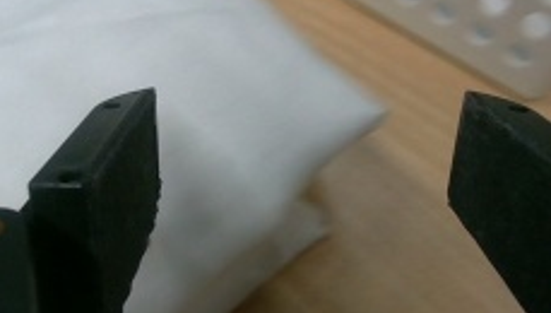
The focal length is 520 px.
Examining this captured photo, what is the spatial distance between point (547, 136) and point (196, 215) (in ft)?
0.212

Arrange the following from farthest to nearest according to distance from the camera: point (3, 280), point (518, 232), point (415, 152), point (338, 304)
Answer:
point (415, 152)
point (338, 304)
point (518, 232)
point (3, 280)

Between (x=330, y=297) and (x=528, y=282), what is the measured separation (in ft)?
0.288

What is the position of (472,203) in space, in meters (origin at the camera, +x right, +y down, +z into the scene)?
(0.035, 0.008, 0.095)

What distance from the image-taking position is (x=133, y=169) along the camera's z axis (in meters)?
0.084

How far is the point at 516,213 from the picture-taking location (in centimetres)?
8.2

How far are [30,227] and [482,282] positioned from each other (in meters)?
0.138

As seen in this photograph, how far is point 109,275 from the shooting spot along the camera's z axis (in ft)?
0.239

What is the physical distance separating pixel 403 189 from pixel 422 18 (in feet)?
0.221

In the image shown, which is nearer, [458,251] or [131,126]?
[131,126]

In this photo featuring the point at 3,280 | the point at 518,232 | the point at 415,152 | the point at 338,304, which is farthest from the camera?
the point at 415,152

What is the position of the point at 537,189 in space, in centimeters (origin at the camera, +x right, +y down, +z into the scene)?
(3.7, 0.4, 7.7)

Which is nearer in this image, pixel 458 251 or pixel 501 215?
pixel 501 215

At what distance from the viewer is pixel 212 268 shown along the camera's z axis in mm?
106

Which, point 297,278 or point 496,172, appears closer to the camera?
point 496,172

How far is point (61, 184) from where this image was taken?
6.6 cm

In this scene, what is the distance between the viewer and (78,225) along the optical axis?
0.068 metres

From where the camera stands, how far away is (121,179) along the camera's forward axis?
0.078m

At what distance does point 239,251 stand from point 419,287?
0.255ft

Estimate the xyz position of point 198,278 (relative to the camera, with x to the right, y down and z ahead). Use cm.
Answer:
(-1.5, 2.4, 10.5)

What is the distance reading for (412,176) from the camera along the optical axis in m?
0.181

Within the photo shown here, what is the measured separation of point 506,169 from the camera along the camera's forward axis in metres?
0.084

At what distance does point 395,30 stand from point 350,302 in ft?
0.367
